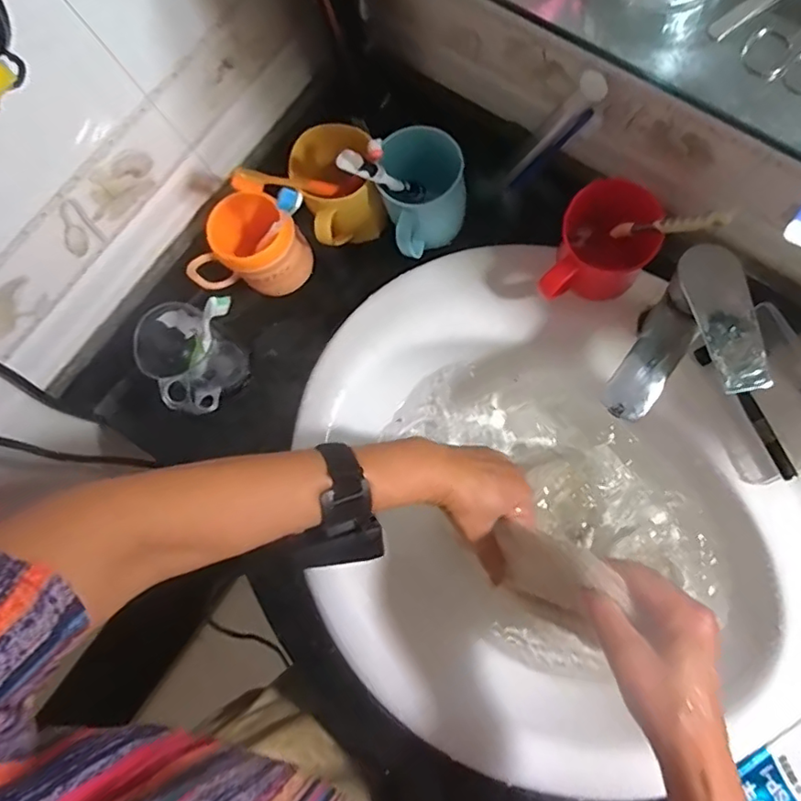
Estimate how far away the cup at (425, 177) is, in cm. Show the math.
Edge pixels: (409, 126), (420, 258)
True span ≈ 13.2 cm
Span in the image = √((420 - 409)² + (258 - 126)²) = 132 px
Focal length ≈ 570 px
Distance from the camera = focal length · true span / span in the image = 570 · 13.2 / 132 = 57.0 cm
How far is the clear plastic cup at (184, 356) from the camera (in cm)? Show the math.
Edge pixels: (189, 303), (190, 415)
True span ≈ 10.6 cm
Span in the image = √((190 - 189)² + (415 - 303)²) = 112 px
Distance from the camera = focal length · true span / span in the image = 570 · 10.6 / 112 = 53.9 cm
